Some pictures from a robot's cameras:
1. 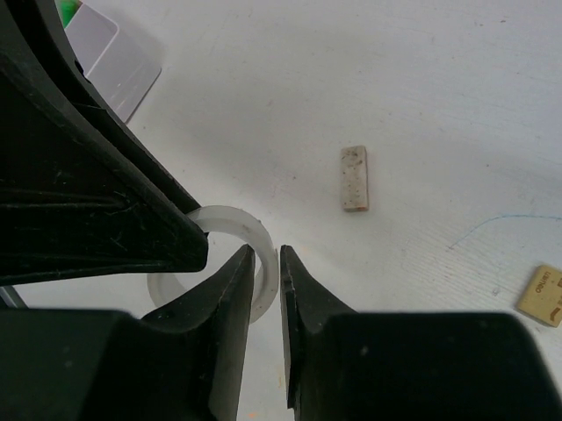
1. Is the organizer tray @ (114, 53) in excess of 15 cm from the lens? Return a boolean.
true
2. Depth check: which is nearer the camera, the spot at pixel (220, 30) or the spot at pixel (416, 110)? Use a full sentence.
Between the spot at pixel (220, 30) and the spot at pixel (416, 110), the one closer to the camera is the spot at pixel (416, 110).
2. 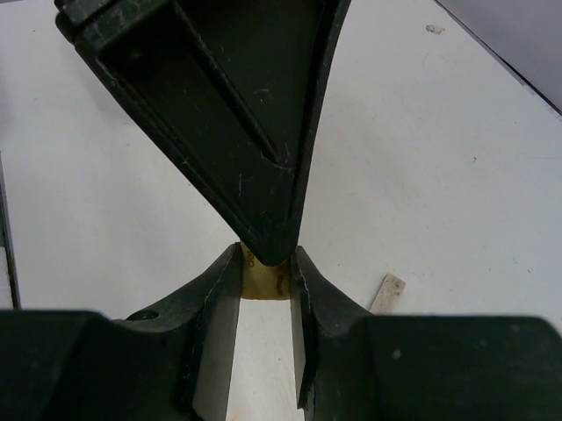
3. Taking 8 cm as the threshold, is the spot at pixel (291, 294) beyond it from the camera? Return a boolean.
true
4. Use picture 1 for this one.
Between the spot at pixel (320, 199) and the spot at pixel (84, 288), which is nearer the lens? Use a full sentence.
Weighing the spot at pixel (84, 288) against the spot at pixel (320, 199) for camera distance, the nearer is the spot at pixel (320, 199).
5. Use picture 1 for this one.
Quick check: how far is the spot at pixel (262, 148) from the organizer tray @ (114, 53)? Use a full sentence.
The actual distance between the spot at pixel (262, 148) and the organizer tray @ (114, 53) is close to 20.6 cm.
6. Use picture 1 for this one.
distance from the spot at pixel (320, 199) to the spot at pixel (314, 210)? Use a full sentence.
Taking depth into account, the spot at pixel (320, 199) and the spot at pixel (314, 210) are 1.1 cm apart.
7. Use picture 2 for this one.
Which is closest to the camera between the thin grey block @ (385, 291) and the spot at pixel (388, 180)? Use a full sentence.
Depth-wise, of the thin grey block @ (385, 291) and the spot at pixel (388, 180), the nearer is the thin grey block @ (385, 291).
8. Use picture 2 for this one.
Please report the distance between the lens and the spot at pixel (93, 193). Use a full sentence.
Measured from the camera, the spot at pixel (93, 193) is 37.4 cm away.
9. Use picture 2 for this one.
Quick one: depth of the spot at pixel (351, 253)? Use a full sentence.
The range from the camera to the spot at pixel (351, 253) is 36.6 cm.
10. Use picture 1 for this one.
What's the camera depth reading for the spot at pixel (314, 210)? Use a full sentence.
Measured from the camera, the spot at pixel (314, 210) is 30.2 cm away.
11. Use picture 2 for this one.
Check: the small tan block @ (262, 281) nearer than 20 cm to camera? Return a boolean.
true
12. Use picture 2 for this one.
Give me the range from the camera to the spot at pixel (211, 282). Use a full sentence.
The spot at pixel (211, 282) appears at a camera distance of 9.8 cm.
